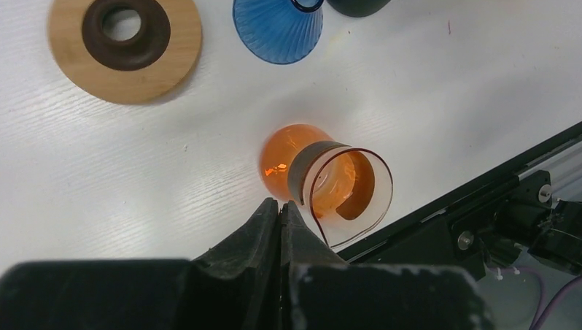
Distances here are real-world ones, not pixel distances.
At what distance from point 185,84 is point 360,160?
184 millimetres

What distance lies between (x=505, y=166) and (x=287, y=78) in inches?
14.28

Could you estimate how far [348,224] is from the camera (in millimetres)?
255

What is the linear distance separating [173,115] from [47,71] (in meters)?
0.107

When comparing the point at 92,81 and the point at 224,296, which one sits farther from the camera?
the point at 92,81

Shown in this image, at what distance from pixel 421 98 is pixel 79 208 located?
400 mm

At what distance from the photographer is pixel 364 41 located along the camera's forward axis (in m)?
0.359

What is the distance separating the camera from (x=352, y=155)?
25.4 cm

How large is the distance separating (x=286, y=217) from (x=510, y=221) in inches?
17.95

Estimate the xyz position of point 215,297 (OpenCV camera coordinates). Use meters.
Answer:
(-0.011, 0.019, 0.046)

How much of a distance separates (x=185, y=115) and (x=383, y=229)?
0.286 metres

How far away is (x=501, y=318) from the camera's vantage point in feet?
1.771

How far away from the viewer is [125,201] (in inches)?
12.31

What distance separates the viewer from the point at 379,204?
259 mm

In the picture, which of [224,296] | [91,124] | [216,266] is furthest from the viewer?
[91,124]

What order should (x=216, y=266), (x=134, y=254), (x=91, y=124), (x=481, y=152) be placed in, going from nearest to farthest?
(x=216, y=266) < (x=91, y=124) < (x=134, y=254) < (x=481, y=152)

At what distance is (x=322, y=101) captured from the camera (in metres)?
0.358

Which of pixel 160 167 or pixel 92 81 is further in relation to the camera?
pixel 160 167

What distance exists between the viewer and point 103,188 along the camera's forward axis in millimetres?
304

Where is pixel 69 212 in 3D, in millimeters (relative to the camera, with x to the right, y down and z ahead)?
(-211, 45, 299)

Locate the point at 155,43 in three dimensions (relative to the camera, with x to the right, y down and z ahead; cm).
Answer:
(-11.8, -10.6, 27.7)

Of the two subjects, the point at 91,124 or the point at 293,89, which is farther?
the point at 293,89

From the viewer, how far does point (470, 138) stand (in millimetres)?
437
